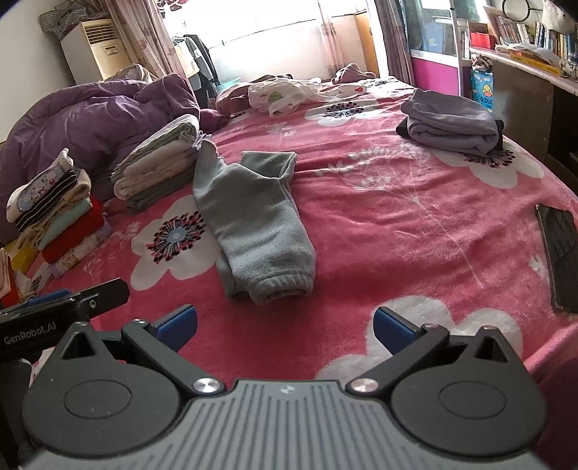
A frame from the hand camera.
estimated depth of point (436, 332) (centimetres): 8
dist the pink flowered bed at (397, 216) to point (352, 54) (centimetres): 336
the pink flowered bed at (397, 216) observed depth (centimetres): 33
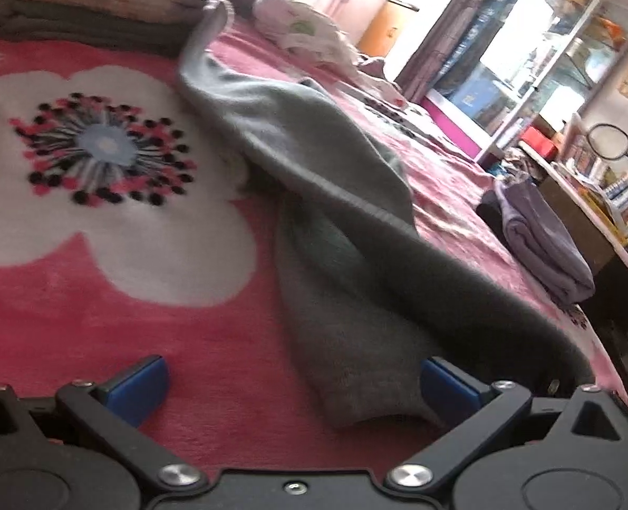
estimated depth of point (255, 429) (centimetres): 14
dist point (29, 247) to point (567, 320) (centimetres): 56
point (567, 320) observed depth (centimetres): 44
